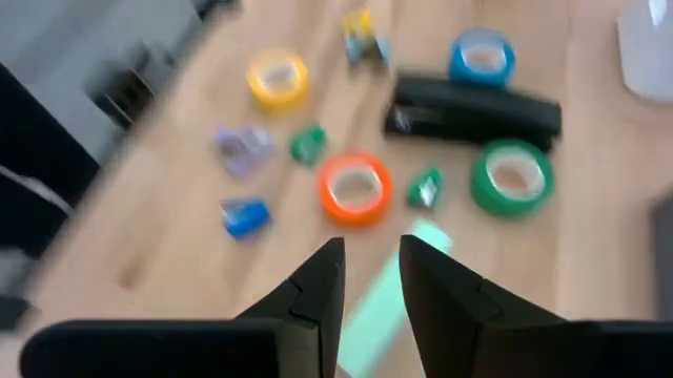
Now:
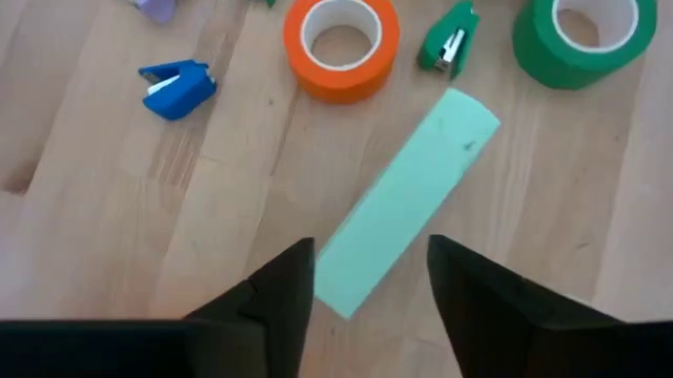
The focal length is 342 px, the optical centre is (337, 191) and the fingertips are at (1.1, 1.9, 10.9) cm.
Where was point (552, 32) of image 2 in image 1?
[490, 185]
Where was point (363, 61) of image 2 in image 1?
[369, 204]
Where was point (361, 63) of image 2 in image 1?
[368, 205]
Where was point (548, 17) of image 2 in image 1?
[485, 176]
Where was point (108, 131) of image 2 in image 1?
[195, 246]
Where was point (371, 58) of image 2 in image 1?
[375, 202]
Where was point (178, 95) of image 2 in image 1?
[248, 224]
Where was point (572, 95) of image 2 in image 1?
[514, 222]
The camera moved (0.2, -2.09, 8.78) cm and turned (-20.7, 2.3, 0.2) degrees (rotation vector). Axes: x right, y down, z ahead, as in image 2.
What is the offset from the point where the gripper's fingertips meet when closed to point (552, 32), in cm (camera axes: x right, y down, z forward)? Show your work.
Match in image 1: (490, 185)
Lens distortion: small
With the camera's turn undone = (490, 185) rotated by (20.7, -2.3, -0.2) degrees = (484, 56)
Parallax in x = 484 - 552 = -68 px
Pixels from centre = 484 - 337 = 147 px
Depth = (focal length * move right - pixels from centre * move ahead) / parallax = (342 * 0.2 - 147 * 8.78) / (-68) = (68.4 - 1290.66) / (-68) = -1222.26 / (-68) = 18.0 cm
Right of the camera ≈ 11.5 cm
Down from the camera ≈ -8.5 cm
Offset = (right, down, depth) - fingertips = (11.5, -8.5, 18.0) - (1.1, 1.9, 10.9) = (10.4, -10.4, 7.1) cm
If I closed now, would that point be between the fingertips? no
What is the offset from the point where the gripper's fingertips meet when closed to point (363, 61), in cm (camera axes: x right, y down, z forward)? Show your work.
Match in image 1: (369, 204)
Lens distortion: small, but the point shifts too little to triangulate reliably
Depth ≈ 17.6 cm
Right of the camera = (x - centre x) * depth / focal length = (363 - 337) * 17.6 / 342 = 1.3 cm
Down from the camera = (y - centre y) * depth / focal length = (61 - 191) * 17.6 / 342 = -6.7 cm
Offset = (right, down, depth) - fingertips = (1.3, -6.7, 17.6) - (1.1, 1.9, 10.9) = (0.2, -8.6, 6.7) cm
If I closed now, would that point be between the fingertips? no
